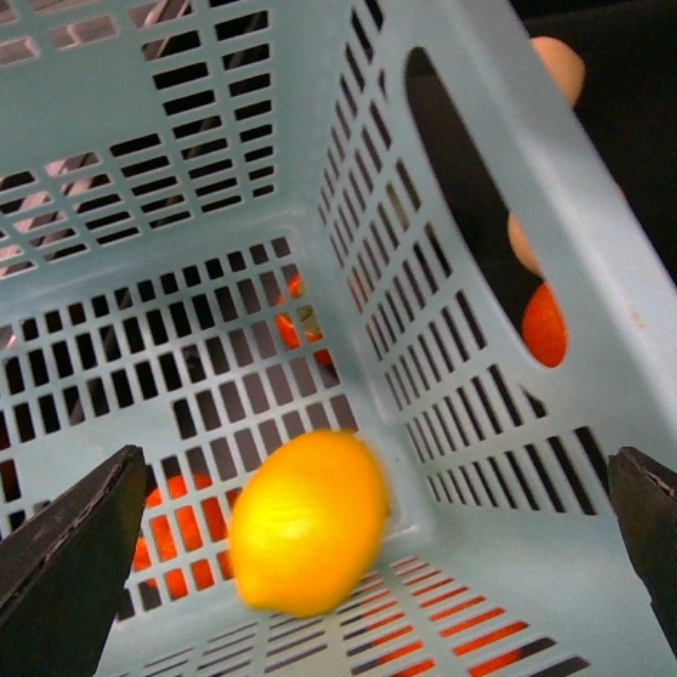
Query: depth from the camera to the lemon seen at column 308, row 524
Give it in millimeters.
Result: 234
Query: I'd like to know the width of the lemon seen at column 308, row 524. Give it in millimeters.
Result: 69
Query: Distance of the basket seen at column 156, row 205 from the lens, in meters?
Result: 0.306
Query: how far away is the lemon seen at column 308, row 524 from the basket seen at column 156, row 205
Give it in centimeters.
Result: 18.5
